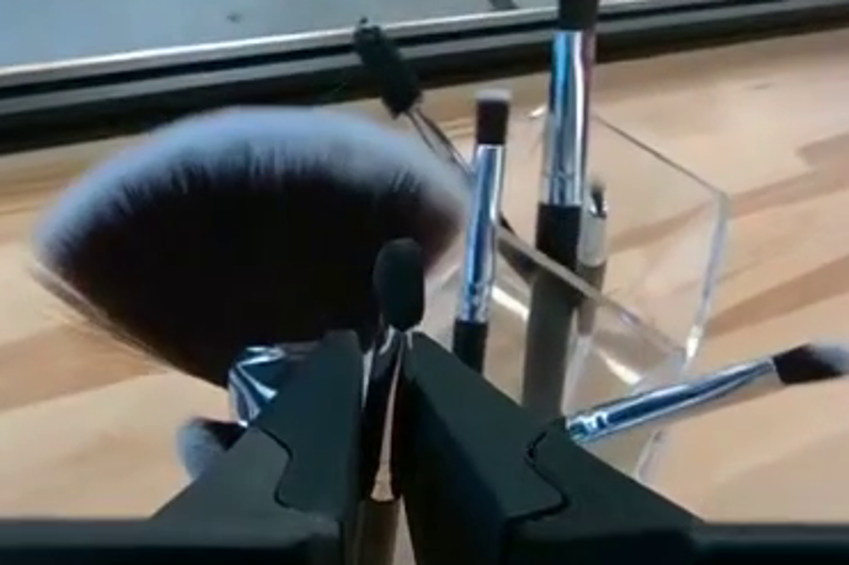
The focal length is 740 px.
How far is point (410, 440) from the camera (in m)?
0.09
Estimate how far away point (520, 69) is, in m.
0.34
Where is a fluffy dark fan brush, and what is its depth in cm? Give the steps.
Pixel: (248, 239)
Opposite edges: (76, 304), (433, 154)
Size in pixels = sqrt((433 - 76)^2 + (304 - 154)^2) = 387 px
Physical size: about 6.4 cm
Depth = focal length * physical size / size in pixels = 740 * 6.4 / 387 = 12.2 cm
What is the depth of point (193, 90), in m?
0.28
